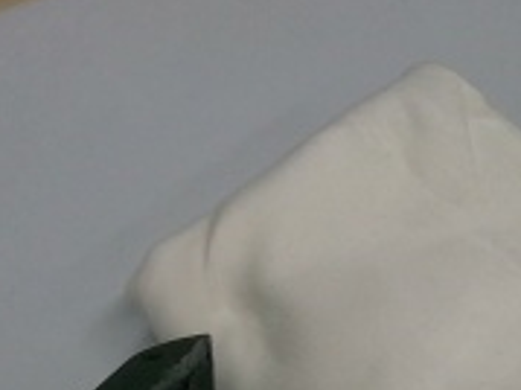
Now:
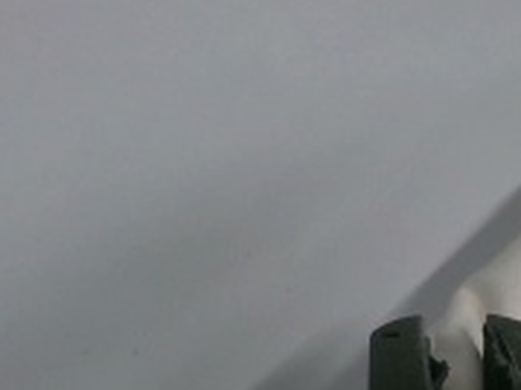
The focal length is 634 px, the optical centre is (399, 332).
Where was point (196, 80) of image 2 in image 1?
[65, 124]
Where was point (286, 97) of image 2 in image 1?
[129, 130]
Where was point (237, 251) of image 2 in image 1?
[83, 223]
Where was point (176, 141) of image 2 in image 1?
[47, 162]
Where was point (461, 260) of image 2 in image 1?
hidden
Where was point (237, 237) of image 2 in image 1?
[84, 215]
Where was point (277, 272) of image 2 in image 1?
[111, 234]
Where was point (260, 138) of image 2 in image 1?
[107, 156]
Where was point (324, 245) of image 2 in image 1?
[145, 217]
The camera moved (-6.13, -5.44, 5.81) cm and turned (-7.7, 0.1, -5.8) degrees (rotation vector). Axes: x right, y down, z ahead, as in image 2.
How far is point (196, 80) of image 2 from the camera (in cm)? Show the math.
In image 1: (65, 124)
Lens distortion: small
With the camera's turn undone = (65, 124) rotated by (7.7, -0.1, 5.8) degrees = (72, -11)
Parallax in x = 72 − 196 = -124 px
Pixels from centre = 72 − 399 = -327 px
Depth = (focal length × move right − pixels from centre × move ahead) ÷ parallax = (634 × (-6.13) − (-327) × 5.81) ÷ (-124) = (-3886.42 − (-1899.87)) ÷ (-124) = -1986.55 ÷ (-124) = 16.0 cm
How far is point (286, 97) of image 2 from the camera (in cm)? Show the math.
In image 1: (129, 130)
Lens distortion: small
With the camera's turn undone = (129, 130) rotated by (7.7, -0.1, 5.8) degrees = (140, 3)
Parallax in x = 140 − 286 = -146 px
Pixels from centre = 140 − 399 = -259 px
Depth = (focal length × move right − pixels from centre × move ahead) ÷ parallax = (634 × (-6.13) − (-259) × 5.81) ÷ (-146) = (-3886.42 − (-1504.79)) ÷ (-146) = -2381.63 ÷ (-146) = 16.3 cm
